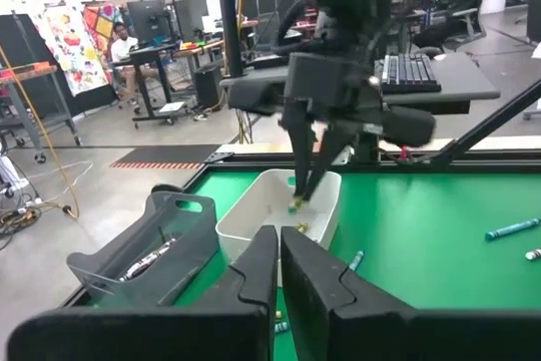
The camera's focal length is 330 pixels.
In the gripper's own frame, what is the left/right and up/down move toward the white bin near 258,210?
0.5cm to the right and 17.5cm down
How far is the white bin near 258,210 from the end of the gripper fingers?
44.2cm
